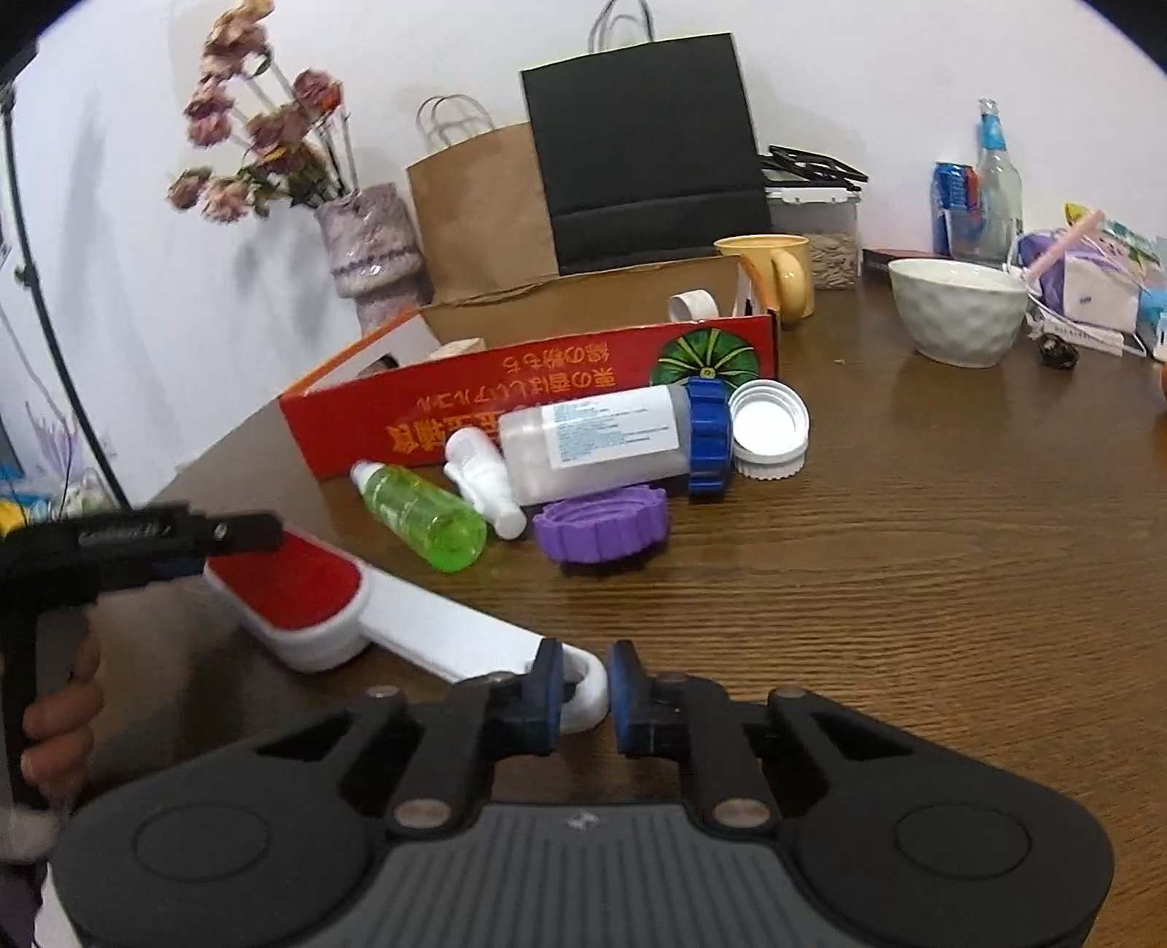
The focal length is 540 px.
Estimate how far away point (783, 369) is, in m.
0.367
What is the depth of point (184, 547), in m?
0.165
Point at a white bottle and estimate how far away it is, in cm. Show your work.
Position in the image: (585, 445)
Opposite edges: (505, 461), (690, 427)
Span in pixels = sqrt((690 - 505)^2 + (461 - 427)^2) = 188 px
Real span ≈ 8.2 cm
Distance = focal length * real span / span in pixels = 540 * 8.2 / 188 = 23.6 cm
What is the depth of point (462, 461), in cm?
28.5
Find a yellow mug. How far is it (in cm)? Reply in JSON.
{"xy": [780, 258], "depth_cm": 41.3}
